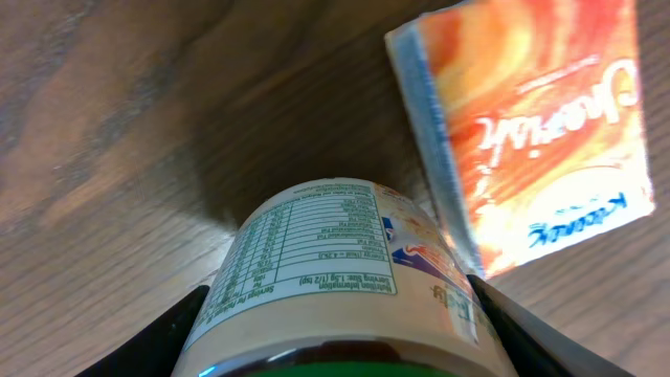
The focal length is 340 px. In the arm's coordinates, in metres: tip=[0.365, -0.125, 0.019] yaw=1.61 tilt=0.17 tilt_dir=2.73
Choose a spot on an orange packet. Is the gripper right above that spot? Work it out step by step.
Orange packet: at (517, 73)
Spot straight below the gripper: (325, 260)
Error right in the picture ≈ 0.055 m
Error up in the picture ≈ 0.065 m
Picture right, in the arm's axes = (cos(yaw), sin(yaw)) = (cos(1.61), sin(1.61)) = (-0.039, 0.999)
Picture up, in the arm's axes = (-sin(yaw), cos(yaw)) = (-0.999, -0.039)
Move = error right · picture right + error up · picture up = 0.055 · (-0.039, 0.999) + 0.065 · (-0.999, -0.039) = (-0.067, 0.052) m
Target = tip + move = (0.365, -0.125) + (-0.067, 0.052) = (0.298, -0.073) m
Length of the move = √((-0.067)² + 0.052²) = 0.085 m
Lined up (within 0.02 m)? 0.085 ≥ 0.02, so no
